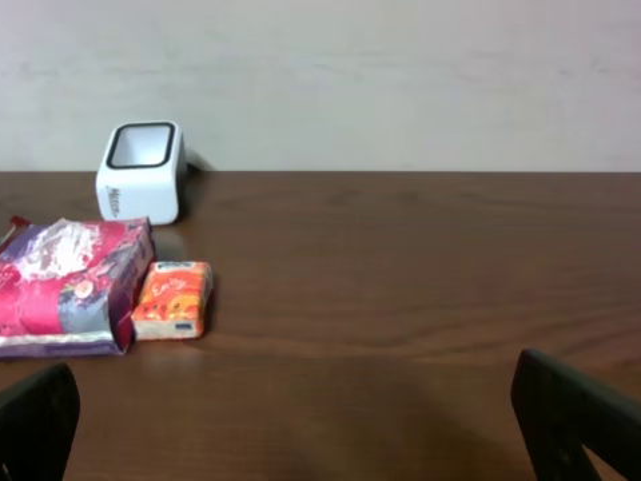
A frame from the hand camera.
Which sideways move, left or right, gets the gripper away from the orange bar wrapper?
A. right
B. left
A
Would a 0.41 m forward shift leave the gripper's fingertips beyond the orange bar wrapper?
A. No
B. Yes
B
